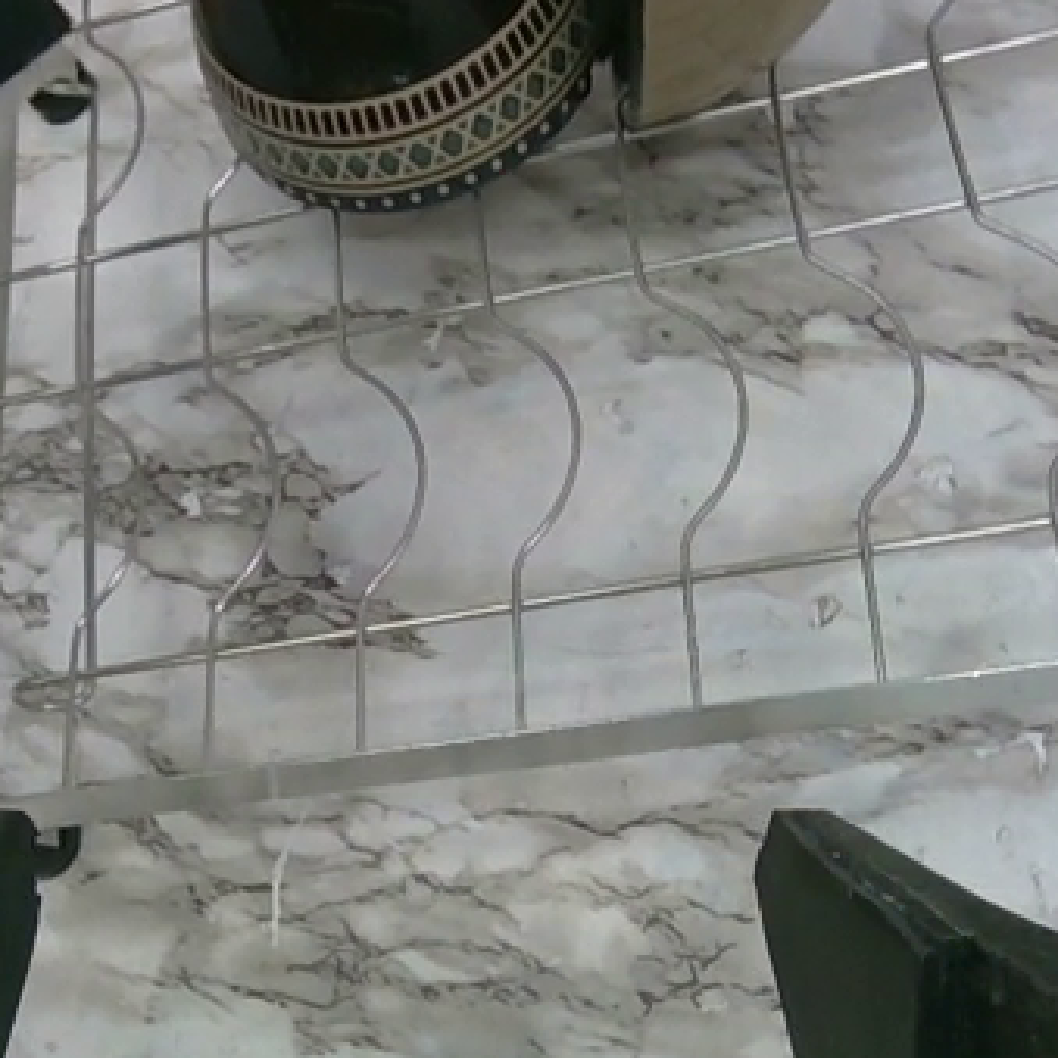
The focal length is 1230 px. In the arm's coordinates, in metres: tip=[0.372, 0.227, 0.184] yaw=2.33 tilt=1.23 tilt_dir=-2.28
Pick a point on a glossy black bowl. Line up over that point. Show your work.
Glossy black bowl: at (382, 63)
Going straight down, the gripper lands at: (605, 967)
Offset right in the picture: about -0.029 m
Offset up in the picture: about 0.198 m
Picture right, in the arm's axes = (cos(yaw), sin(yaw)) = (cos(2.33), sin(2.33)) = (-0.688, 0.725)
Picture up, in the arm's axes = (-sin(yaw), cos(yaw)) = (-0.725, -0.688)
Move = offset right * picture right + offset up * picture up = -0.029 * (-0.688, 0.725) + 0.198 * (-0.725, -0.688) = (-0.124, -0.157) m
Target = tip + move = (0.372, 0.227) + (-0.124, -0.157) = (0.248, 0.070) m
Distance to move = sqrt((-0.124)^2 + (-0.157)^2) = 0.200 m
Lined up before moving (within 0.02 m)? 0.200 >= 0.02, so no
